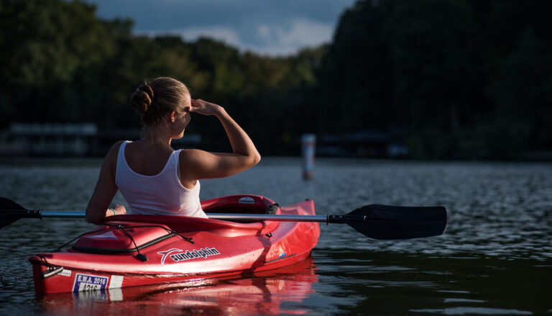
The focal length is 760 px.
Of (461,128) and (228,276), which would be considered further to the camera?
(461,128)

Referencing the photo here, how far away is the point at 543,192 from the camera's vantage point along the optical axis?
2078cm

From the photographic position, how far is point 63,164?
55531 millimetres

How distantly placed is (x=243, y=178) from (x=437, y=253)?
893 inches

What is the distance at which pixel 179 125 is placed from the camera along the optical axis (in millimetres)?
5879

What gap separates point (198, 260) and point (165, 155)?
1.19m

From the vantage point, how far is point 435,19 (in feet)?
220

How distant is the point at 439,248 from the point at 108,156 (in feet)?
16.7

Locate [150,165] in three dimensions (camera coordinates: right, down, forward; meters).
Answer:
(-0.98, 0.06, 5.91)

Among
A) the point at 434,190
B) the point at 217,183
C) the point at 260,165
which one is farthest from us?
the point at 260,165

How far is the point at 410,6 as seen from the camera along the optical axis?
76.2 m

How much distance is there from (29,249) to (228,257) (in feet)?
11.1

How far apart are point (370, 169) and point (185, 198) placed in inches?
1442

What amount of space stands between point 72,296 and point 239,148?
1724 millimetres

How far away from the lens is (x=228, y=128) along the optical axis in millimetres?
5867

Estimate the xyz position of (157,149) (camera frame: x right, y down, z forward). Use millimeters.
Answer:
(-919, -67, 5863)

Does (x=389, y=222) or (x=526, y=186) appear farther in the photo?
(x=526, y=186)

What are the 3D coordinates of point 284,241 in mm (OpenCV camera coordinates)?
(94, 870, 7922)

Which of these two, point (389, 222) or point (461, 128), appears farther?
point (461, 128)

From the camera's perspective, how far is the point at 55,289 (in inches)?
229

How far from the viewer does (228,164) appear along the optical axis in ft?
19.2

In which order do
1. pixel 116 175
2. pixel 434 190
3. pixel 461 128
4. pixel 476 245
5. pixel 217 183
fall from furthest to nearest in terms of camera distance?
pixel 461 128
pixel 217 183
pixel 434 190
pixel 476 245
pixel 116 175

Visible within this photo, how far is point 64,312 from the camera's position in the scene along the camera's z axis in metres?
5.41
